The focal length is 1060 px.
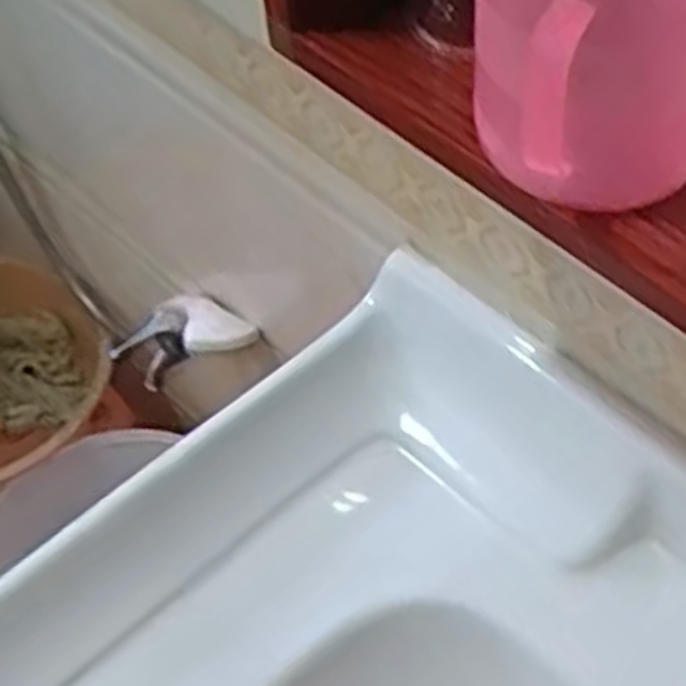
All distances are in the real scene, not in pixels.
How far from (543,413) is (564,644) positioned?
0.136 m

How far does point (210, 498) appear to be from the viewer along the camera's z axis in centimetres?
62.5

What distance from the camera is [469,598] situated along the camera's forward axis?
607mm

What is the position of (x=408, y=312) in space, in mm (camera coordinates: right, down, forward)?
(42, -18, 662)

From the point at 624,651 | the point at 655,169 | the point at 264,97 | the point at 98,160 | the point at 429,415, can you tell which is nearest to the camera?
the point at 655,169

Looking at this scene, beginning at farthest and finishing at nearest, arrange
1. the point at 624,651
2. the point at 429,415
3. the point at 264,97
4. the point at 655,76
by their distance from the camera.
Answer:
the point at 264,97
the point at 429,415
the point at 624,651
the point at 655,76

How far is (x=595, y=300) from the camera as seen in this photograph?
1.879ft

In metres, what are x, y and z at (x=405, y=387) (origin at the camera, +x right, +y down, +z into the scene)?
(0.040, 0.028, 0.662)

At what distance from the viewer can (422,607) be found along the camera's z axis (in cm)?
60.7

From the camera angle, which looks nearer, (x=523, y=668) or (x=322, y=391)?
(x=523, y=668)

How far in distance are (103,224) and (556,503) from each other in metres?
0.844

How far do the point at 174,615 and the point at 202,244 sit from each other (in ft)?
2.465

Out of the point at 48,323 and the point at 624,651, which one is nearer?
the point at 624,651

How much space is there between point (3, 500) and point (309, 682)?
0.637 meters

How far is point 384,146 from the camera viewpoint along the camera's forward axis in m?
0.641

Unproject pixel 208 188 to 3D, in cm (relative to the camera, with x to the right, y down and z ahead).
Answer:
(-14.6, -17.3, 124.4)

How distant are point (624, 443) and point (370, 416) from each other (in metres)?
0.158

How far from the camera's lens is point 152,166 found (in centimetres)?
124.5

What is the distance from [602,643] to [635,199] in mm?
331

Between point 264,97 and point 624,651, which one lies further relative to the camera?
point 264,97

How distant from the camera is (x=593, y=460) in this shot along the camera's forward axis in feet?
2.002

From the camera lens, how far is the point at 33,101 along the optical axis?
1206mm

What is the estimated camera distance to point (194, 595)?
2.000ft
